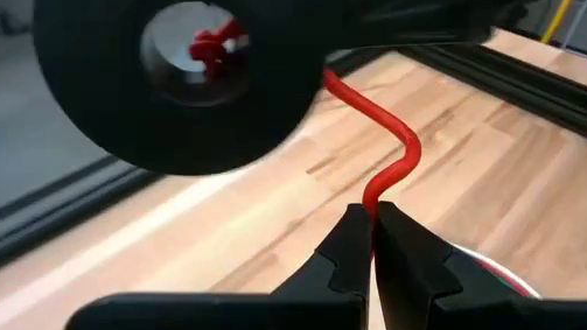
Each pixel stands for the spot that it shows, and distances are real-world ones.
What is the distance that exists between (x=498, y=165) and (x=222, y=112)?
372 mm

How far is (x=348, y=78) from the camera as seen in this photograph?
52.1cm

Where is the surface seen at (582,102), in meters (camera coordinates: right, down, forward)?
(0.352, -0.076, 0.425)

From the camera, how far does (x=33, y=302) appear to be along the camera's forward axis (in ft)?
1.06

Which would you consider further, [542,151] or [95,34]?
[542,151]

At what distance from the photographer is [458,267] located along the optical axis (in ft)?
0.21

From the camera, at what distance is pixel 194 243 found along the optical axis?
35.1 centimetres

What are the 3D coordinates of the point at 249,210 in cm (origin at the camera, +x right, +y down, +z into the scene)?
(-4.2, 4.4, 37.2)

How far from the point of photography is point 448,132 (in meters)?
0.43

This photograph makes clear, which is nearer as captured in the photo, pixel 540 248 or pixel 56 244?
pixel 540 248

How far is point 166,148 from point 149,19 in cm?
3.3

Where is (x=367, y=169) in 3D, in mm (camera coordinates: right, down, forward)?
(79, 5, 398)

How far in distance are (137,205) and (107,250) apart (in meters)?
0.05

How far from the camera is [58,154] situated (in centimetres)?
175.9

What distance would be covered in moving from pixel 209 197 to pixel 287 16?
1.019 ft

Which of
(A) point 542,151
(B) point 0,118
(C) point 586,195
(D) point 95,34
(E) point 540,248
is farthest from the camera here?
(B) point 0,118

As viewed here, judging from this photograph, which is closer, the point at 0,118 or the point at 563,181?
the point at 563,181

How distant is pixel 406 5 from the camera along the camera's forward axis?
12.2 centimetres

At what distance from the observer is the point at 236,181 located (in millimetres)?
399

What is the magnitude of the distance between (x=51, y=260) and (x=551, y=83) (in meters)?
0.58

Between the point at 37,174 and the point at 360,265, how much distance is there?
1936 millimetres

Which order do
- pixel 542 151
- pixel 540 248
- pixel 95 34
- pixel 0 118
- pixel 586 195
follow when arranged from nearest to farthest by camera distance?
pixel 95 34 → pixel 540 248 → pixel 586 195 → pixel 542 151 → pixel 0 118

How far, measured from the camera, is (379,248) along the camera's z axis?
3.39 inches
